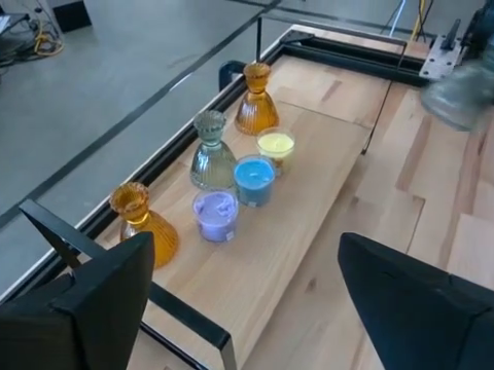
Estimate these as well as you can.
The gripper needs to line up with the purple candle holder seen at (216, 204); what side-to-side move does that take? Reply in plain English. Probably 0.5 inches to the left.
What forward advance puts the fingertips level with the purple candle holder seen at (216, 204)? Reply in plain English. I'd say 10.1 inches.
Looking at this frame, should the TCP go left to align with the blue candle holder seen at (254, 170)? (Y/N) N
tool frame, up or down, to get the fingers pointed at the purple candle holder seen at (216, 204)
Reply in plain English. It's down.
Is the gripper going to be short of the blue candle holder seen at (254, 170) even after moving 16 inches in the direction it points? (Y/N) N
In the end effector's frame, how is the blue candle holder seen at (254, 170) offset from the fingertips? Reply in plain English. It's 1.3 inches to the right, 2.5 inches down and 11.7 inches forward.
